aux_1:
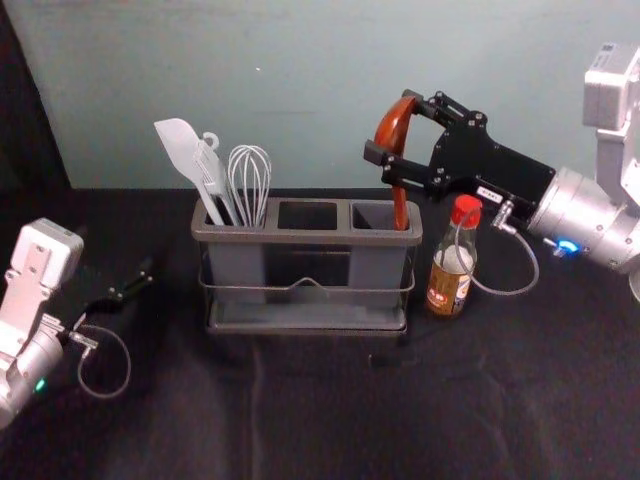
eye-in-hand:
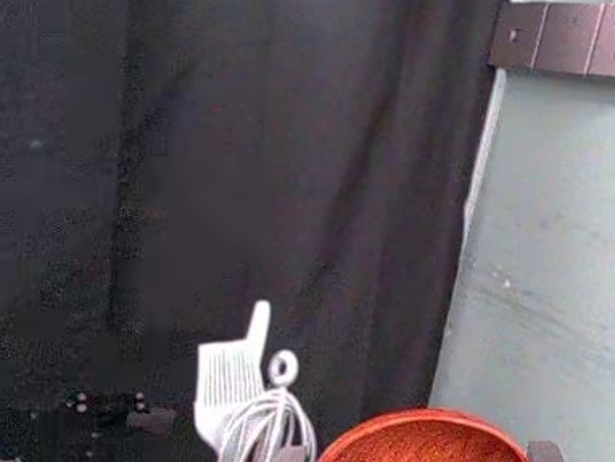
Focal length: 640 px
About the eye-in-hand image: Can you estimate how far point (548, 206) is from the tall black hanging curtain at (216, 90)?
Going straight from the tall black hanging curtain at (216, 90) to point (548, 206) covers 463mm.
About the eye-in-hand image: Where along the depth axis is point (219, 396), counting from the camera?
The picture puts point (219, 396) at a depth of 329mm.
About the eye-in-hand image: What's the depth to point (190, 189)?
Seen from the camera, point (190, 189) lies at a depth of 867mm.
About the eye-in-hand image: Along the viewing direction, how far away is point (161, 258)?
The z-distance from the camera to point (161, 258) is 889mm.
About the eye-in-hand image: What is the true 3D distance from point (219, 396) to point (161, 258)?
Between point (219, 396) and point (161, 258), the distance is 582mm.
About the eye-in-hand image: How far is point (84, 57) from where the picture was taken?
The camera is separated from point (84, 57) by 766mm.
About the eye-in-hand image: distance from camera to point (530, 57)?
Along the camera's viewing axis, point (530, 57) is 815mm out.
